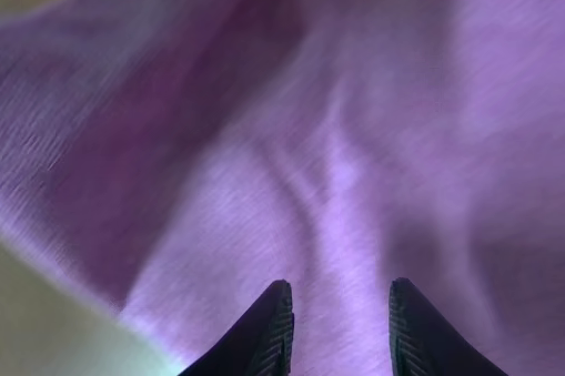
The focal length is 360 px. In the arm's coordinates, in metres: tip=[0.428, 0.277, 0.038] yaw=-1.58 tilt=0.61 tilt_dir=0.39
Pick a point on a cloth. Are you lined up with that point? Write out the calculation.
Cloth: pixel (335, 133)
Spot straight below the gripper: (367, 280)
Gap right in the image ≈ -0.013 m
Gap up in the image ≈ 0.058 m
Image right, in the arm's axes = (cos(yaw), sin(yaw)) = (cos(-1.58), sin(-1.58)) = (-0.009, -1.000)
Image up, in the arm's axes = (-sin(yaw), cos(yaw)) = (1.000, -0.009)
Move = gap right · image right + gap up · image up = -0.013 · (-0.009, -1.000) + 0.058 · (1.000, -0.009) = (0.058, 0.012) m
New position = tip + move = (0.428, 0.277) + (0.058, 0.012) = (0.486, 0.289) m
Length of the move = √(0.058² + 0.012²) = 0.059 m
Lined up (within 0.02 m)? 0.059 ≥ 0.02, so no
